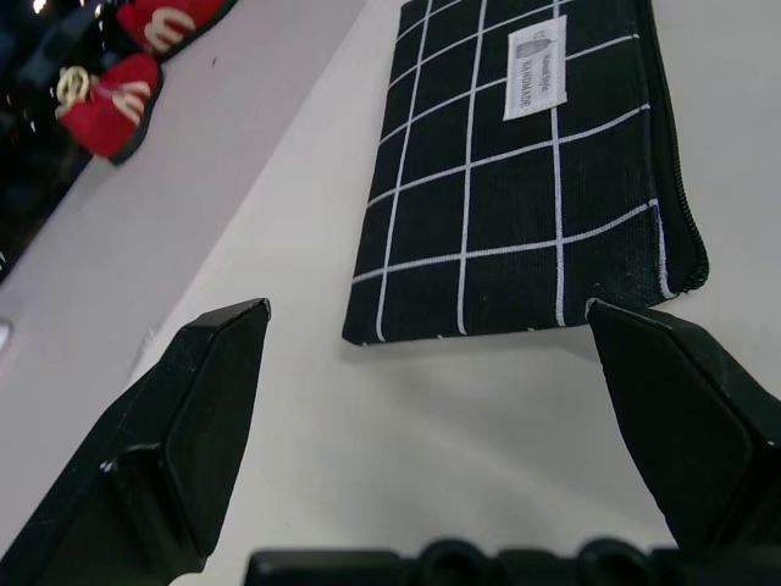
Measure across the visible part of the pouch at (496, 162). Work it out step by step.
Physical size: about 13.2 cm
Edges: (374, 173), (677, 148)
Size in pixels = sqrt((677 - 374)^2 + (173 - 148)^2) = 304 px
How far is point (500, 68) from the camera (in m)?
0.217
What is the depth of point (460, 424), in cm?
16.4
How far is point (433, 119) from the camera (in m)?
0.230
